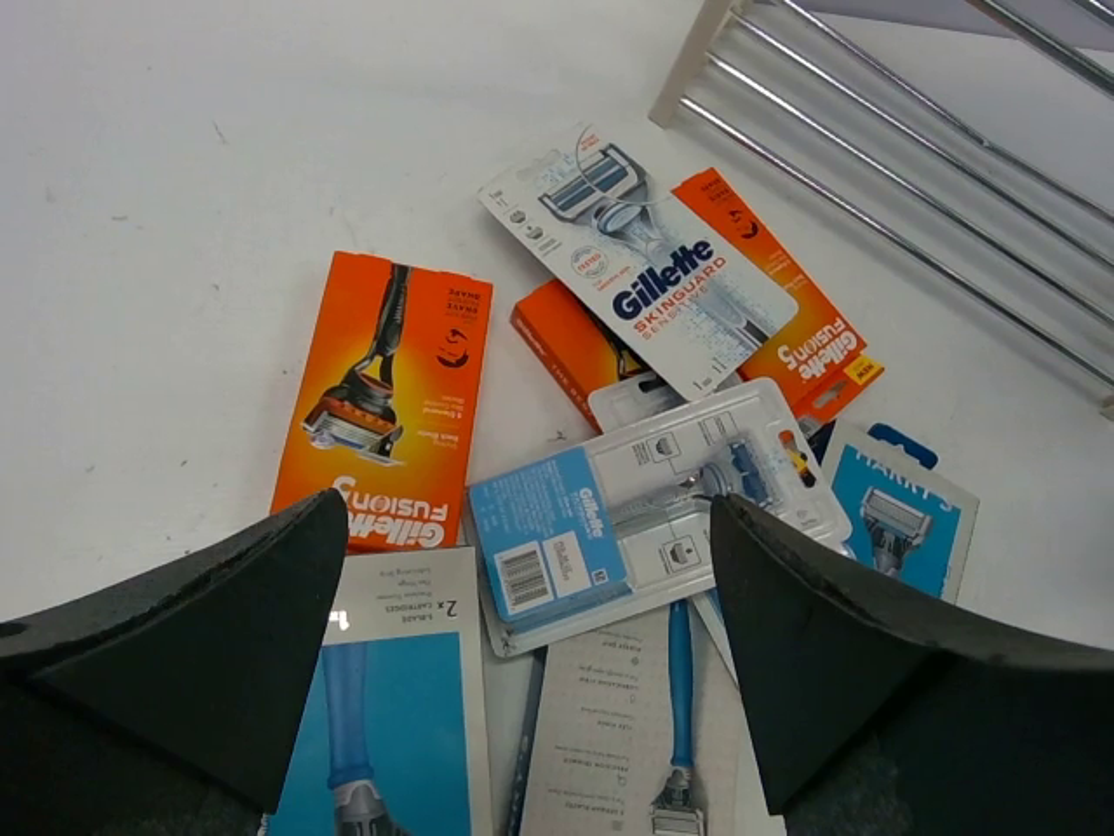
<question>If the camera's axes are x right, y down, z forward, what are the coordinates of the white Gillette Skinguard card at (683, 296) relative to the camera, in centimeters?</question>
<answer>(8.1, -8.1, 42.9)</answer>
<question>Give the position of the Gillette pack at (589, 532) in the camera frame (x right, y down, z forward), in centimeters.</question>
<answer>(1.9, 5.5, 35.9)</answer>
